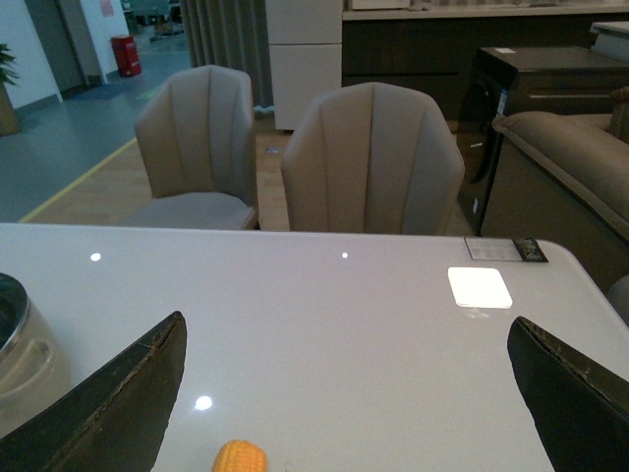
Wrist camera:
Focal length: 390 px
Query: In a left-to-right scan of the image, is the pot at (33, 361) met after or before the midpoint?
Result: before
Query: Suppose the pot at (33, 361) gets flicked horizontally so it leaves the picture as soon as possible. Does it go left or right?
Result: left
